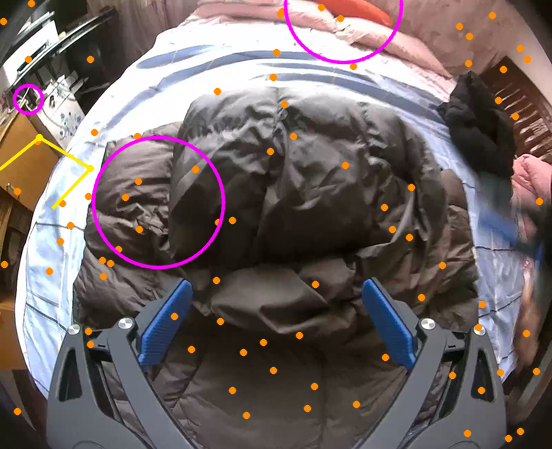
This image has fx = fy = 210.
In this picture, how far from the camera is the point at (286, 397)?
17.3 cm
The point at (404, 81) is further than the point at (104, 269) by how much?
35.9 cm
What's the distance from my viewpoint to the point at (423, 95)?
50.1 cm
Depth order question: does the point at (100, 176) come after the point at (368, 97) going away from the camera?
No
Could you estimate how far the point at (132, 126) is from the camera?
31.2 cm
